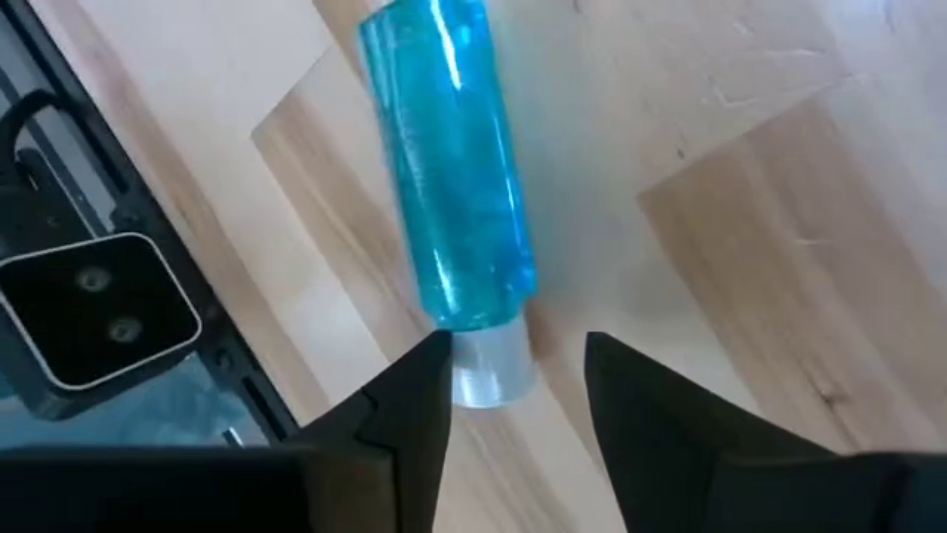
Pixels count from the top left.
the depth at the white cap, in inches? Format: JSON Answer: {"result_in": 4}
